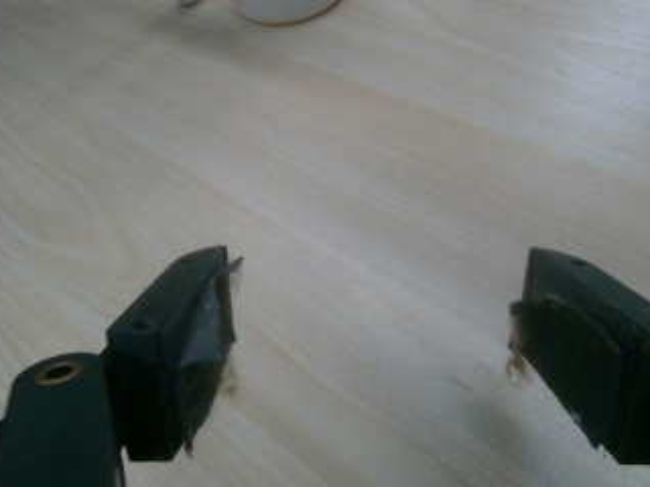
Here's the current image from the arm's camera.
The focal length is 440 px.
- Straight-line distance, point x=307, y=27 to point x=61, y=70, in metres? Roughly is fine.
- About 0.14 metres.
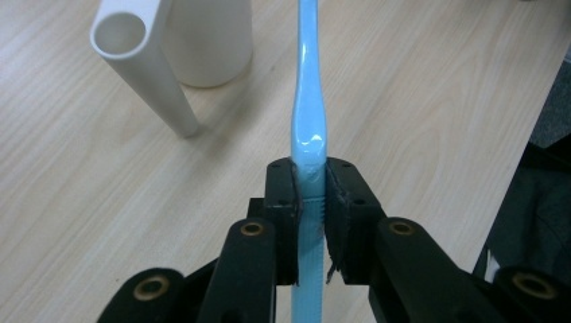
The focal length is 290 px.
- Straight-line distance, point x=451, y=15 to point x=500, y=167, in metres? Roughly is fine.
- About 0.13 metres.
